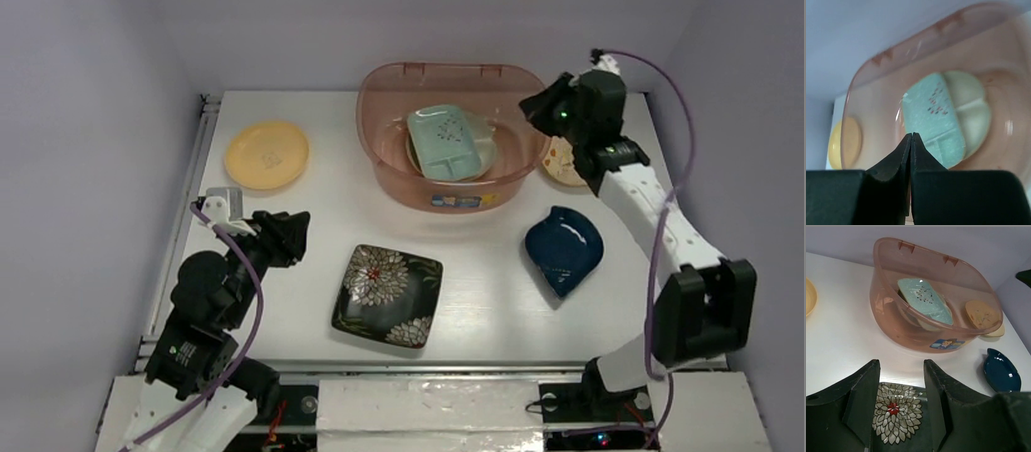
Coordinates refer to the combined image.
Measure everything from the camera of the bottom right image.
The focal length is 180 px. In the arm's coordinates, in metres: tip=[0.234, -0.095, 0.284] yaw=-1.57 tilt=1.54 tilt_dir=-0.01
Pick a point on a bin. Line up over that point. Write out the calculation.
Bin: pixel (897, 320)
Spot straight below the gripper: (849, 430)
Gap right in the image: about 0.061 m
Gap up in the image: about 0.241 m
Image right, in the arm's axes = (cos(yaw), sin(yaw)) = (cos(-1.57), sin(-1.57)) = (0.001, -1.000)
Image up, in the arm's axes = (-sin(yaw), cos(yaw)) = (1.000, 0.001)
Move = gap right * image right + gap up * image up = 0.061 * (0.001, -1.000) + 0.241 * (1.000, 0.001) = (0.241, -0.061) m
Goal = tip + move = (0.234, -0.095) + (0.241, -0.061) = (0.475, -0.156) m
Length of the move = sqrt(0.241^2 + (-0.061)^2) = 0.249 m
Lined up already (within 0.02 m)? 0.249 >= 0.02, so no
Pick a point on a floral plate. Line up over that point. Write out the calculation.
Floral plate: pixel (897, 411)
Spot straight below the gripper: (849, 430)
Gap right in the image: about 0.096 m
Gap up in the image: about 0.045 m
Image right, in the arm's axes = (cos(yaw), sin(yaw)) = (cos(-1.57), sin(-1.57)) = (0.001, -1.000)
Image up, in the arm's axes = (-sin(yaw), cos(yaw)) = (1.000, 0.001)
Move = gap right * image right + gap up * image up = 0.096 * (0.001, -1.000) + 0.045 * (1.000, 0.001) = (0.045, -0.096) m
Goal = tip + move = (0.234, -0.095) + (0.045, -0.096) = (0.279, -0.191) m
Length of the move = sqrt(0.045^2 + (-0.096)^2) = 0.106 m
Lined up already (within 0.02 m)? 0.106 >= 0.02, so no
